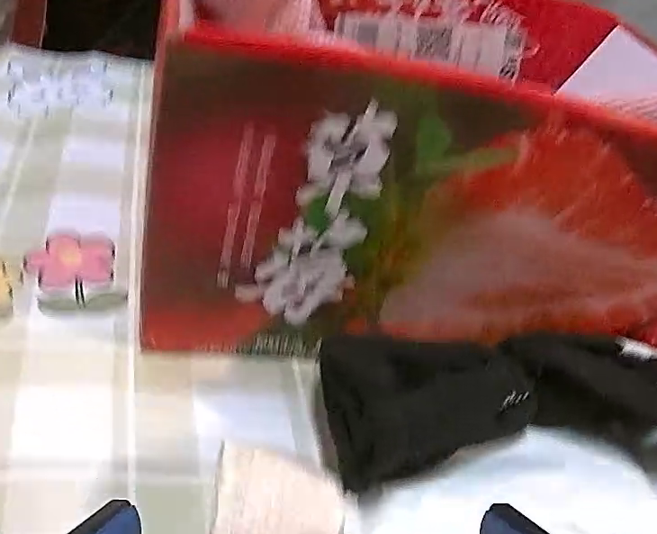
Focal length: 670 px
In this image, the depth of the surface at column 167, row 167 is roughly 20.6 cm.
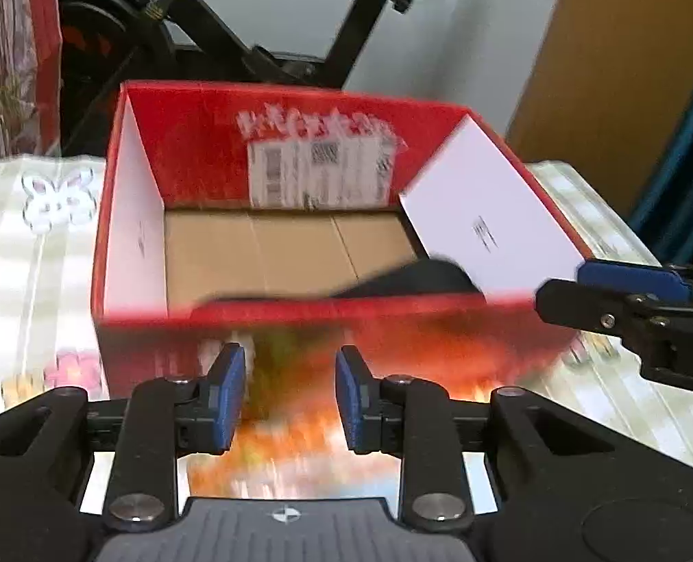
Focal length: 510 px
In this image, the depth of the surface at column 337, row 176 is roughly 45.2 cm.
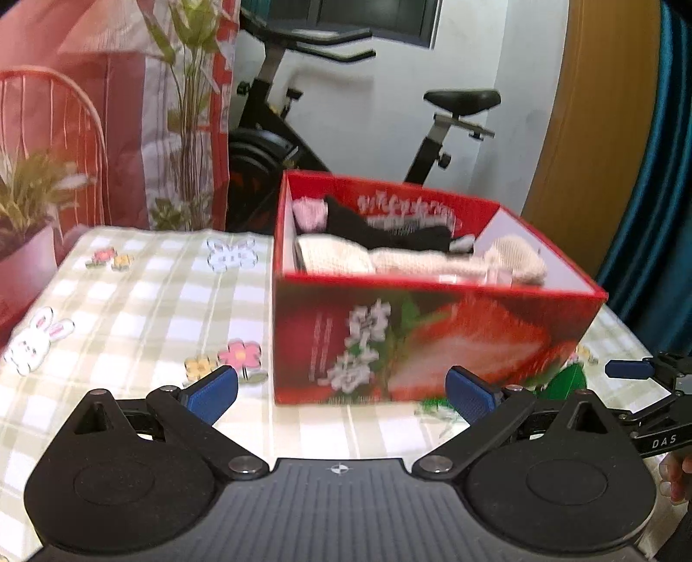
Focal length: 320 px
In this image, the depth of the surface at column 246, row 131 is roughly 94.5 cm.
